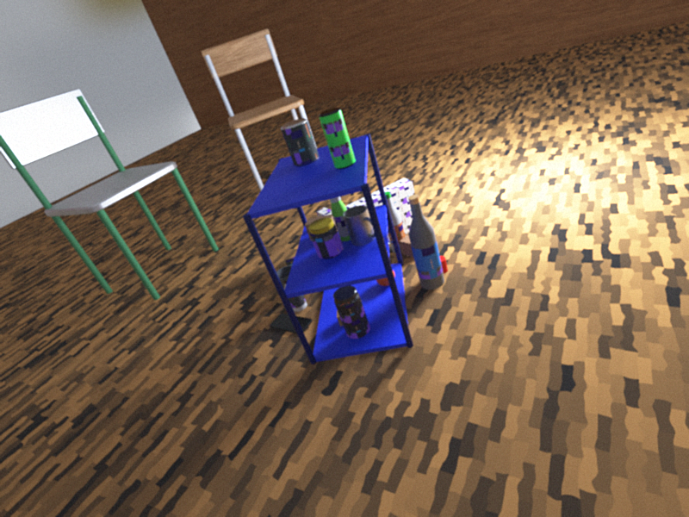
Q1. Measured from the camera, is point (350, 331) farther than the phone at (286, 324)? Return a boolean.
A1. False

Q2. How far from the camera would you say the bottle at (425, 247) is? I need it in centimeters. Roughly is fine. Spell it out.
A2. One hundred eighteen centimetres

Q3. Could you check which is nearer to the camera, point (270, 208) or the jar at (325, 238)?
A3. Point (270, 208)

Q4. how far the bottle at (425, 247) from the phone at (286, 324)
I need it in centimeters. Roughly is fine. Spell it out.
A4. Fifty centimetres

